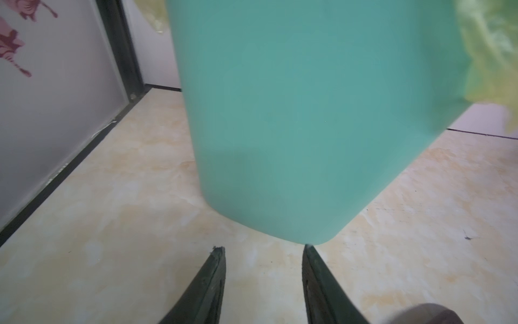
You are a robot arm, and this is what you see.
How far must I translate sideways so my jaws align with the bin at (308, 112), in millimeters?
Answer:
Best guess: 26 mm to the right.
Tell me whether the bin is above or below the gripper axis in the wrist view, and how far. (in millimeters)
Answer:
63 mm up in the tool frame.
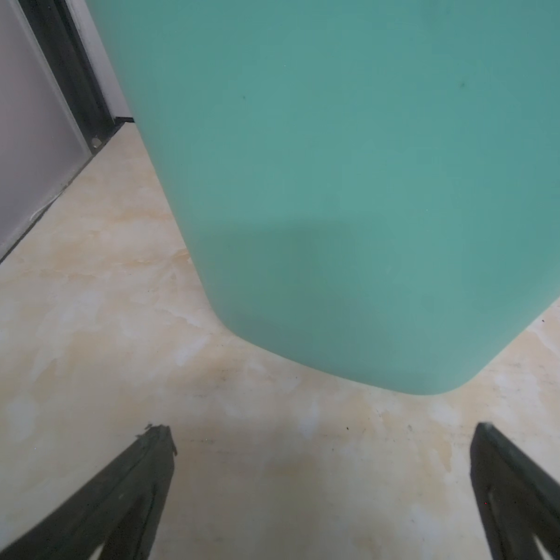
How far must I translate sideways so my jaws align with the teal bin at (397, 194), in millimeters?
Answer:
Best guess: 22 mm to the right.
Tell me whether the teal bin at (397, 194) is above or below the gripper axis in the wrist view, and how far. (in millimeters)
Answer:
67 mm up in the tool frame.
